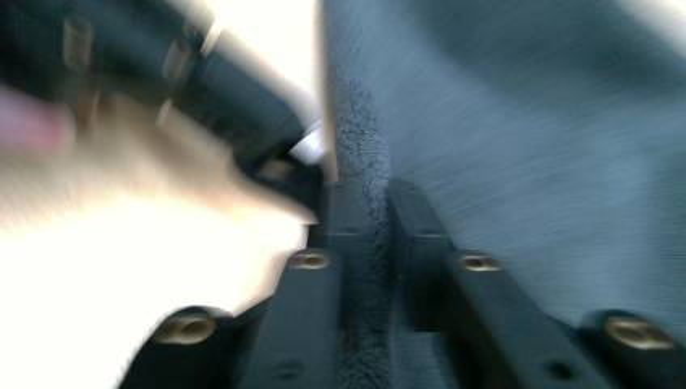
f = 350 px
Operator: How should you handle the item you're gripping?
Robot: Pinch the edge firmly, pull gently
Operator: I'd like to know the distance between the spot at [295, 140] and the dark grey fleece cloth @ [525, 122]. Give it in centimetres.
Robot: 12.6 cm
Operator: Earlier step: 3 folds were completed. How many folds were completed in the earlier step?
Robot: 3 folds
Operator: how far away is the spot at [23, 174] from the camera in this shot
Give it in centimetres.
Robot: 13.1 cm
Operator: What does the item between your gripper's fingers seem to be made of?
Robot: Soft, fuzzy fabric
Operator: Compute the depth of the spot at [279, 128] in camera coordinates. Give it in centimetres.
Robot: 12.0 cm
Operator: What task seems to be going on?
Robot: You seem to be gripping the edge of a cloth, perhaps to fold or move it.
